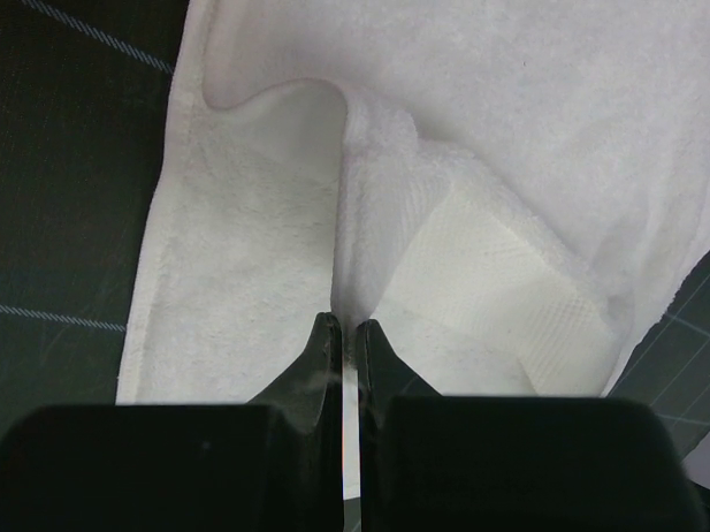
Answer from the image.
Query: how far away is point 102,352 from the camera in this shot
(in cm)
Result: Close to 19.8 centimetres.
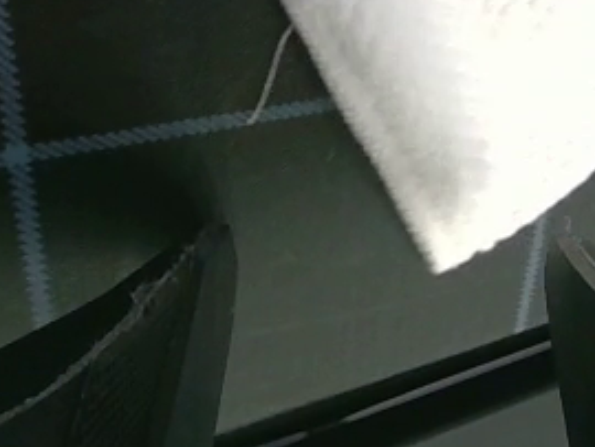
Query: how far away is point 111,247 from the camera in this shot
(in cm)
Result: Close to 14.6 centimetres.
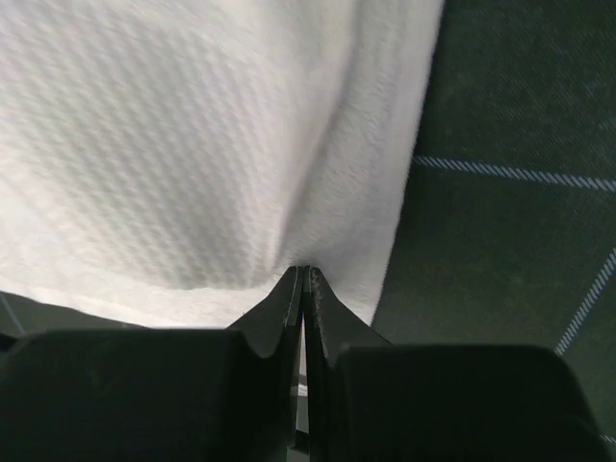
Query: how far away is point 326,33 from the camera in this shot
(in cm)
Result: Close to 10.3 centimetres.
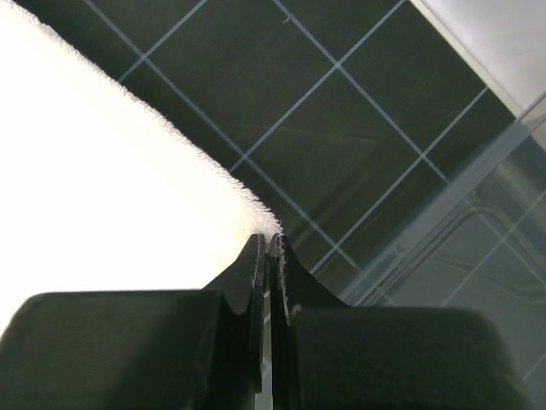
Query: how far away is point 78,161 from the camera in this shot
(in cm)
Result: Close to 20.9 centimetres.
